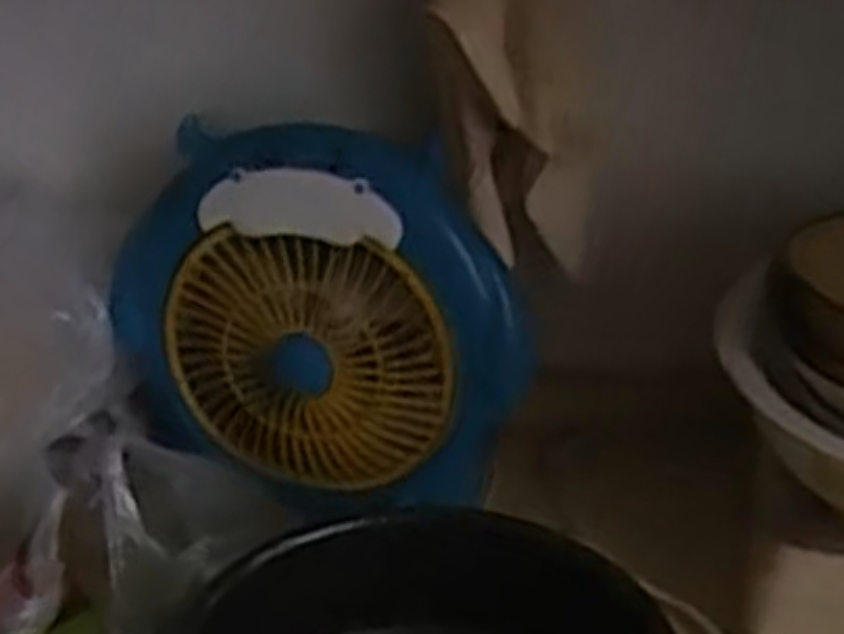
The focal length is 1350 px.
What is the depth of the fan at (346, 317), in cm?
79.8
